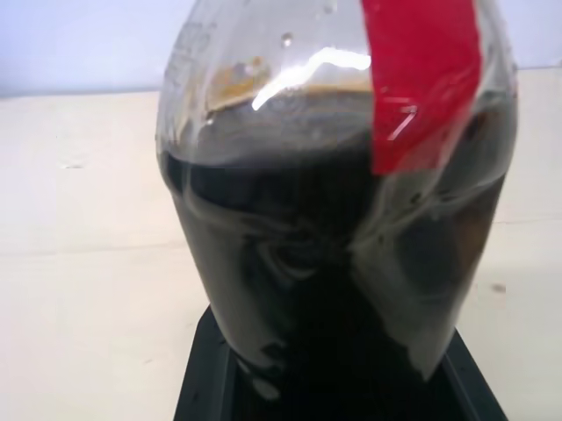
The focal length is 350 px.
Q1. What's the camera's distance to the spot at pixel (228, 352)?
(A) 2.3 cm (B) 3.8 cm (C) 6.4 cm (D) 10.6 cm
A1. (C)

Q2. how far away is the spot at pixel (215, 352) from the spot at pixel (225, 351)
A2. 0.2 cm

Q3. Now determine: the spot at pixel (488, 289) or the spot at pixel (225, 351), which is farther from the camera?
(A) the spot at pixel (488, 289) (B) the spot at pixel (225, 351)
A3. (A)

